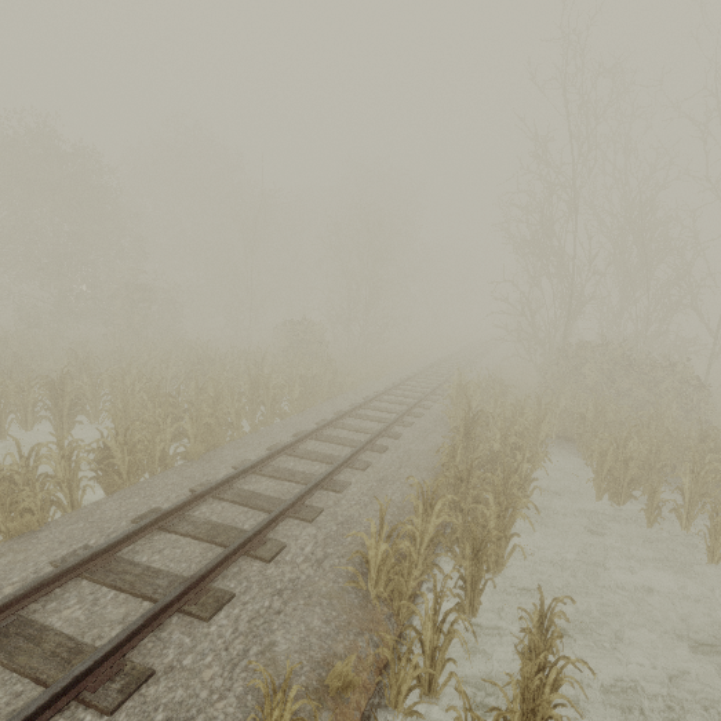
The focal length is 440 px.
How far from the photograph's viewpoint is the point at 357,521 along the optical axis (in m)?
7.76

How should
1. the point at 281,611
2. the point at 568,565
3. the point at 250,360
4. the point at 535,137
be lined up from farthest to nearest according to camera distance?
the point at 535,137
the point at 250,360
the point at 568,565
the point at 281,611

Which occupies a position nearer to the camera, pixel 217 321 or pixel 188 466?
pixel 188 466

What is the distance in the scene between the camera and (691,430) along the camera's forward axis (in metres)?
11.9

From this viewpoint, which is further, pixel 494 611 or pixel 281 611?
pixel 494 611

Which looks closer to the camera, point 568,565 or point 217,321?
point 568,565

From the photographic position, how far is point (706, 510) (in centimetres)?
801

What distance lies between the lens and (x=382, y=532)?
19.0 ft

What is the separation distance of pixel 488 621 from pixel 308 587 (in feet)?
9.36

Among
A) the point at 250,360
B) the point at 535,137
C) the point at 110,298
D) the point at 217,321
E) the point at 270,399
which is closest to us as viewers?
the point at 270,399

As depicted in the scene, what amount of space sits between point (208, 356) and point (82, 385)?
211 inches

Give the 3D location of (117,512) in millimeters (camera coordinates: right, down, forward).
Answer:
(-4099, 2582, 7728)

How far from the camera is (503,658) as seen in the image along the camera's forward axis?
5904mm

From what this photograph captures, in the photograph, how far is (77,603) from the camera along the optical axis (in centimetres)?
535

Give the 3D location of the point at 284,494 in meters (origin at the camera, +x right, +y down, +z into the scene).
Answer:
(-1.40, 2.51, 8.34)

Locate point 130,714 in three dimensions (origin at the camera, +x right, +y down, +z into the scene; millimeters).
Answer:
(-2023, 3133, 4004)

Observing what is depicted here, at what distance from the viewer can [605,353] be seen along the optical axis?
1775cm

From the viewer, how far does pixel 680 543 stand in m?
8.76

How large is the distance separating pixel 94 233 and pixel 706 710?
31.5 metres

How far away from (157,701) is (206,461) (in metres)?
6.21
